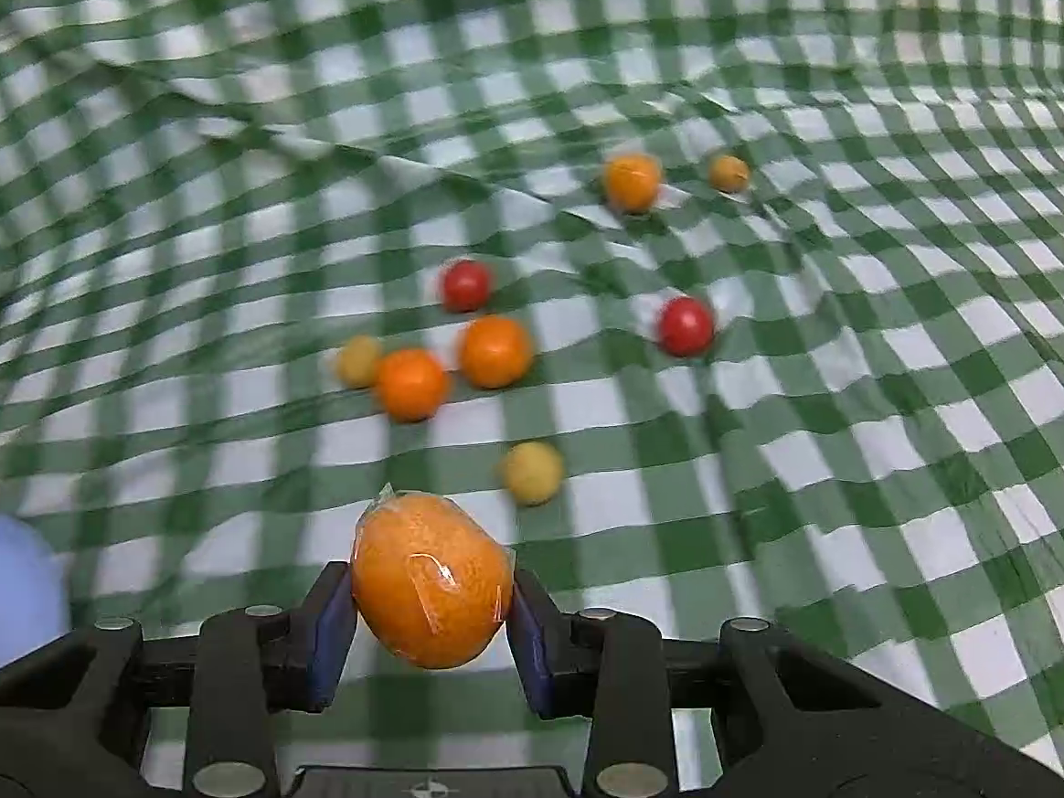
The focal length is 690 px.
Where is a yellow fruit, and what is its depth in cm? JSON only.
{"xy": [531, 471], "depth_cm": 29.4}
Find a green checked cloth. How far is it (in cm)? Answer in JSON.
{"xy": [207, 79], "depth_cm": 48.2}
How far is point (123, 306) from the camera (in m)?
0.475
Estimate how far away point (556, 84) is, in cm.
50.8
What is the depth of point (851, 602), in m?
0.219
